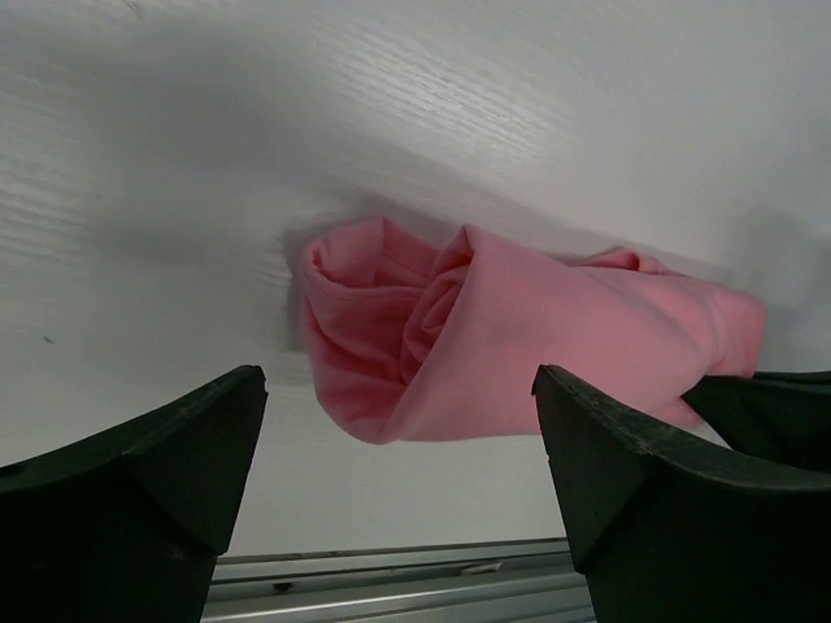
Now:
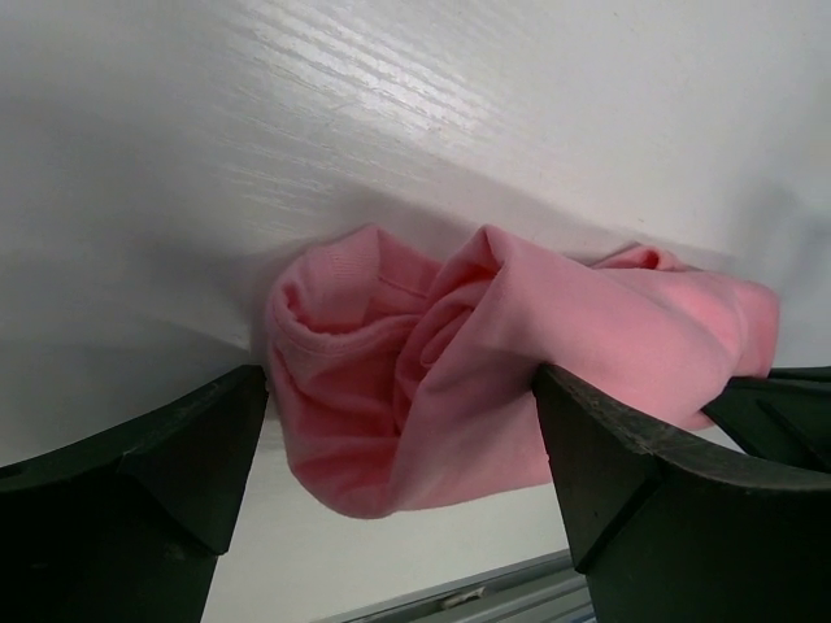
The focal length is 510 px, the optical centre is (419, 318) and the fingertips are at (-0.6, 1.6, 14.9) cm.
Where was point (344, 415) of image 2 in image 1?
[358, 359]
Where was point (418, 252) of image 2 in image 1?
[419, 240]
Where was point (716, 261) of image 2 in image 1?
[706, 271]
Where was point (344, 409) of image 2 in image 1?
[358, 353]
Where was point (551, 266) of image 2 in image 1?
[527, 262]
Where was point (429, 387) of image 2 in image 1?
[428, 348]
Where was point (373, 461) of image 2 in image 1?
[379, 399]
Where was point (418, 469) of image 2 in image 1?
[415, 411]
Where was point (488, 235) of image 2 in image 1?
[468, 232]
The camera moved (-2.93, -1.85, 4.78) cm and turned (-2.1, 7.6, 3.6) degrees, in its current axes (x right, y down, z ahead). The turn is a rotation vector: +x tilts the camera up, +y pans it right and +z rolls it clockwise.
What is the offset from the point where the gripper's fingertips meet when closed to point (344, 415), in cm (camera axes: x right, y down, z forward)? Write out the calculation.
Match in image 1: (358, 359)
Lens distortion: small
Corrected for the turn = (358, 359) rotated by (2.1, -7.6, -3.6) degrees = (290, 347)
Shift in y = 347 − 415 = -68 px
Pixels from centre = 347 − 318 = 29 px
Depth = (focal length × move down − pixels from centre × move ahead) / shift = (510 × (-1.85) − 29 × 4.78) / (-68) = (-943.5 − 138.62) / (-68) = -1082.12 / (-68) = 15.9 cm
Right of the camera = (x − centre x) × depth / focal length = (344 − 419) × 15.9 / 510 = -2.3 cm
Down from the camera = (y − centre y) × depth / focal length = (415 − 318) × 15.9 / 510 = 3.0 cm
Offset = (right, down, depth) − fingertips = (-2.3, 3.0, 15.9) − (-0.6, 1.6, 14.9) = (-1.7, 1.4, 1.0) cm
Would the fingertips close on that exact spot? maybe
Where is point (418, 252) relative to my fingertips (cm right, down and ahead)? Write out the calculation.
Match in image 1: (419, 240)
Lens distortion: small
Corrected for the turn = (419, 240) rotated by (2.1, -7.6, -3.6) degrees = (345, 222)
Shift in x = 345 − 418 = -73 px
Pixels from centre = 345 − 419 = -74 px
Depth = (focal length × move right − pixels from centre × move ahead) / shift = (510 × (-2.93) − (-74) × 4.78) / (-73) = (-1494.3 − (-353.72)) / (-73) = -1140.58 / (-73) = 15.6 cm
Right of the camera = (x − centre x) × depth / focal length = (418 − 419) × 15.6 / 510 = 0.0 cm
Down from the camera = (y − centre y) × depth / focal length = (252 − 318) × 15.6 / 510 = -2.0 cm
Offset = (right, down, depth) − fingertips = (0.0, -2.0, 15.6) − (-0.6, 1.6, 14.9) = (0.6, -3.6, 0.7) cm
Would the fingertips close on that exact spot? no
